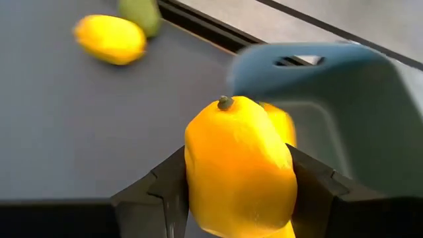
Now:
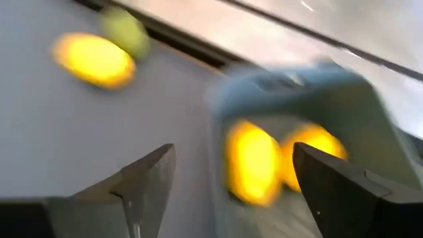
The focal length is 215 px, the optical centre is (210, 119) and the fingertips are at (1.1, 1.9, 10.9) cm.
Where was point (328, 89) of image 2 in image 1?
[344, 65]
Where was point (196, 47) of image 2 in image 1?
[209, 26]
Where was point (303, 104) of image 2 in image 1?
[319, 83]
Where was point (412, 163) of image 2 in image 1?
out of view
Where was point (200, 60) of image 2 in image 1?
[212, 42]
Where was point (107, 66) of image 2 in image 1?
[123, 41]
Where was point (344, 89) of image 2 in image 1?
[360, 64]
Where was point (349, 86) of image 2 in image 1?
[366, 61]
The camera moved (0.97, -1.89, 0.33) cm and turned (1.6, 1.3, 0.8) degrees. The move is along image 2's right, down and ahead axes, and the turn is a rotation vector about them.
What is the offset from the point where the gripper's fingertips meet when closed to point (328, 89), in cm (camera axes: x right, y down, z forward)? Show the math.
Same point in image 1: (344, 65)
Lens distortion: small
Corrected for the turn = (344, 65) rotated by (-1.6, -1.3, -0.8) degrees = (336, 70)
Shift in y = 70 − 89 = -19 px
Pixels from centre = 70 − 119 = -49 px
Depth = (focal length × move down − pixels from centre × move ahead) ÷ shift = (215 × (-1.89) − (-49) × 0.33) ÷ (-19) = (-406.35 − (-16.17)) ÷ (-19) = -390.18 ÷ (-19) = 20.5 cm
Right of the camera ≈ 11.4 cm
Down from the camera ≈ -2.9 cm
Offset = (right, down, depth) − fingertips = (11.4, -2.9, 20.5) − (1.1, 1.9, 10.9) = (10.3, -4.8, 9.6) cm
Between the fingers? no
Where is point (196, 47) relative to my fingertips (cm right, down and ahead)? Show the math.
Same point in image 1: (209, 26)
Lens distortion: small
Corrected for the turn = (209, 26) rotated by (-1.6, -1.3, -0.8) degrees = (203, 33)
Shift in y = 33 − 47 = -14 px
Pixels from centre = 33 − 119 = -86 px
Depth = (focal length × move down − pixels from centre × move ahead) ÷ shift = (215 × (-1.89) − (-86) × 0.33) ÷ (-14) = (-406.35 − (-28.38)) ÷ (-14) = -377.97 ÷ (-14) = 27.0 cm
Right of the camera ≈ -1.8 cm
Down from the camera ≈ -9.2 cm
Offset = (right, down, depth) − fingertips = (-1.8, -9.2, 27.0) − (1.1, 1.9, 10.9) = (-2.9, -11.1, 16.1) cm
Between the fingers? no
